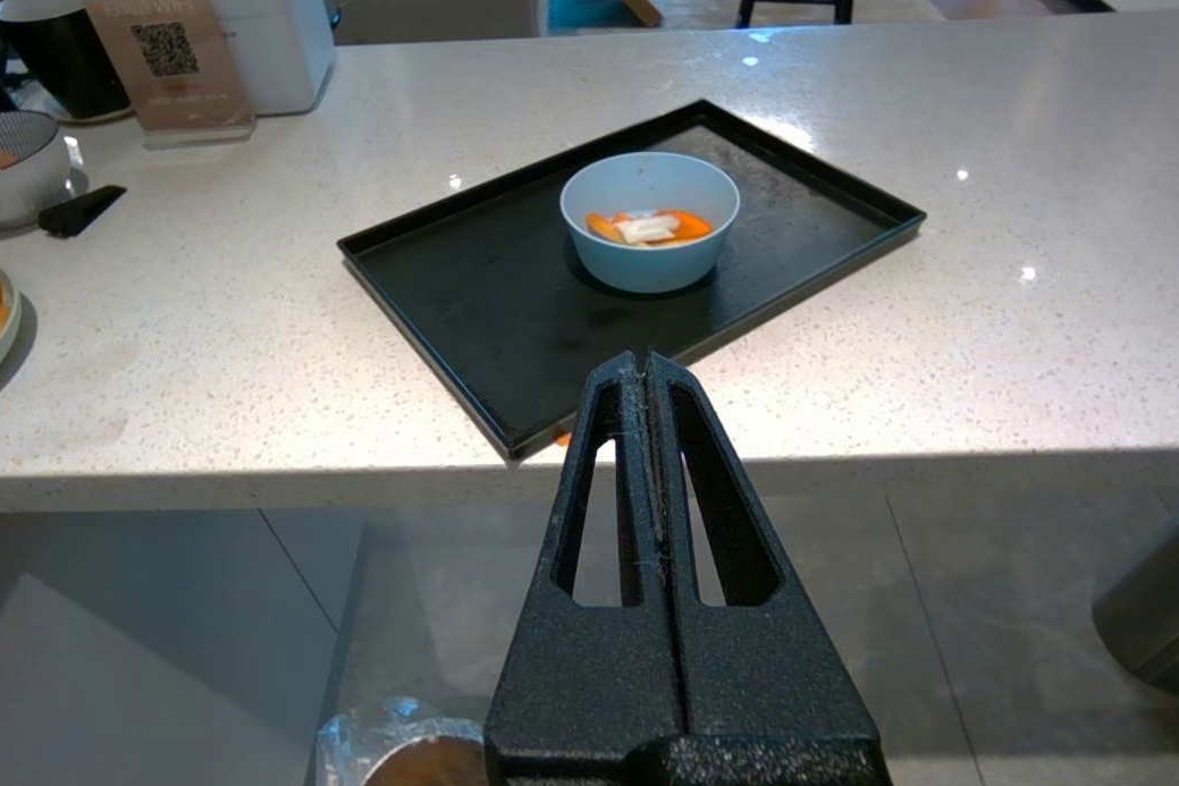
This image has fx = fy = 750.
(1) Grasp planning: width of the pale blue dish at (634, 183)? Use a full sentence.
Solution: The pale blue dish at (634, 183) has a width of 11.7 centimetres.
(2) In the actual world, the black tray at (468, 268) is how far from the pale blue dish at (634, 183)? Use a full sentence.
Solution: The straight-line distance between the black tray at (468, 268) and the pale blue dish at (634, 183) is 14.0 centimetres.
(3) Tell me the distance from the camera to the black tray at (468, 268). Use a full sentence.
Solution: The distance between the lens and the black tray at (468, 268) is 54.0 centimetres.
